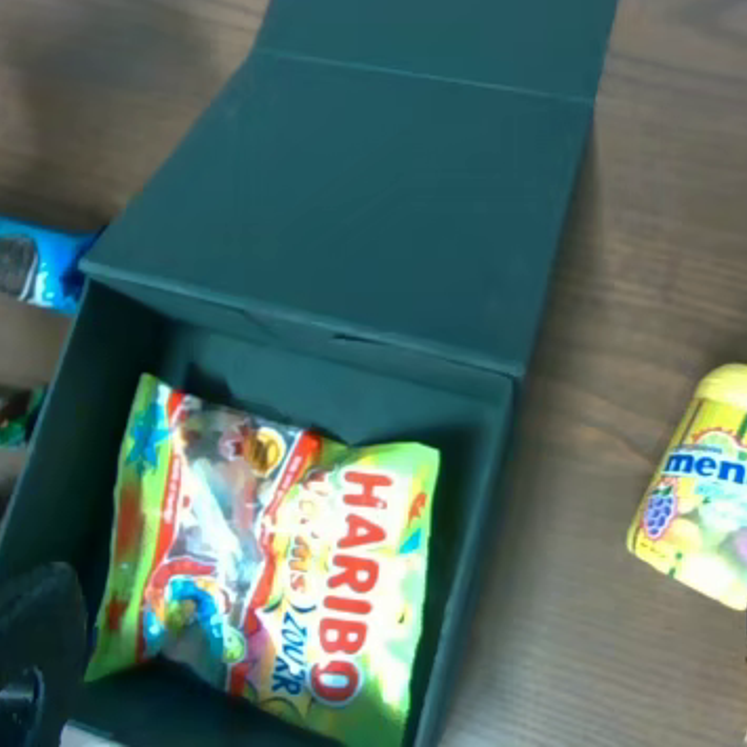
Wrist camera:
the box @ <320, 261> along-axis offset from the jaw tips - 21.9 centimeters
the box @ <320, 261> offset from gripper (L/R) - Left by 3.9 centimeters
